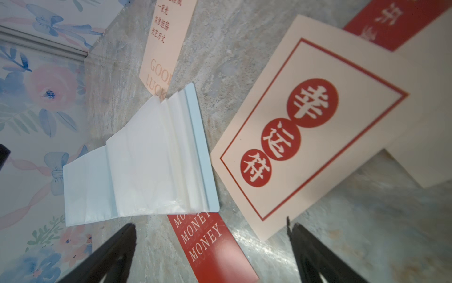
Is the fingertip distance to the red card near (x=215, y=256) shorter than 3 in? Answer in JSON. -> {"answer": false}
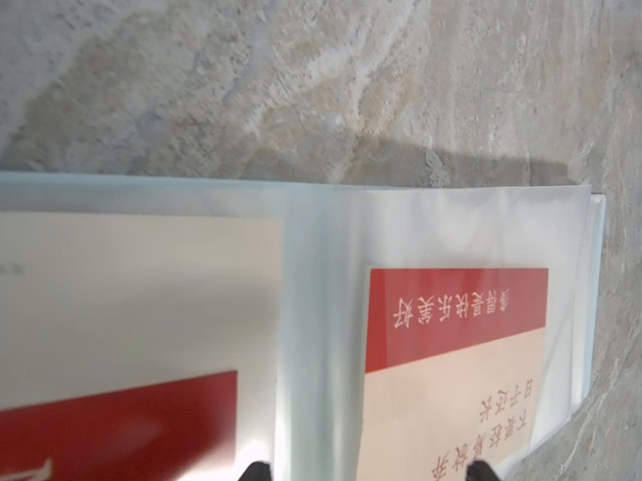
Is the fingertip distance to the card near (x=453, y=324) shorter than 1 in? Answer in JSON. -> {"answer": false}
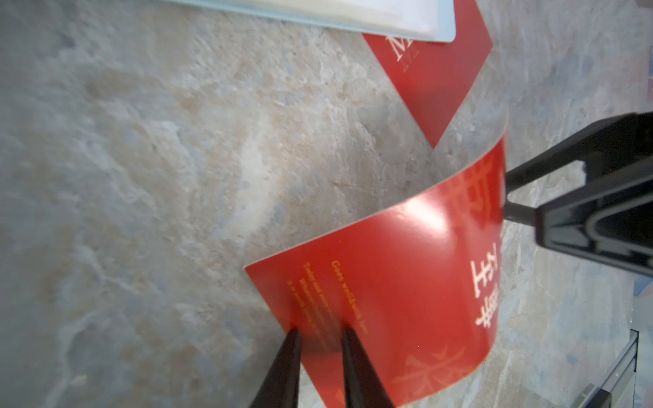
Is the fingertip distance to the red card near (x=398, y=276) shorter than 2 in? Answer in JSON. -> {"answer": true}
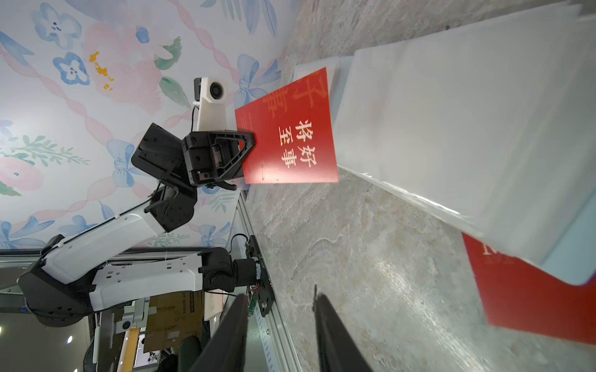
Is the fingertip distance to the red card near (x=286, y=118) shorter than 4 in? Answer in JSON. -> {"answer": false}
